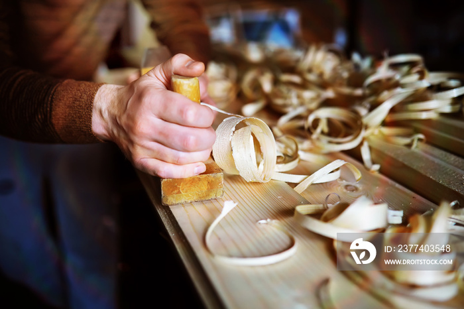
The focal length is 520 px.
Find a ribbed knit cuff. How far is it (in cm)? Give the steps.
Position in the image: (74, 111)
Edge pixels: (74, 80), (75, 143)
Size in pixels = sqrt((75 - 74)**2 + (143 - 80)**2) = 63 px
Physical size ~ 7.3 cm
Distance from the camera = focal length * physical size / size in pixels = 520 * 7.3 / 63 = 60.3 cm
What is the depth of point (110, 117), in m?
0.573
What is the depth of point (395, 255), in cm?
47.0
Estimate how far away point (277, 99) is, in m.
0.892
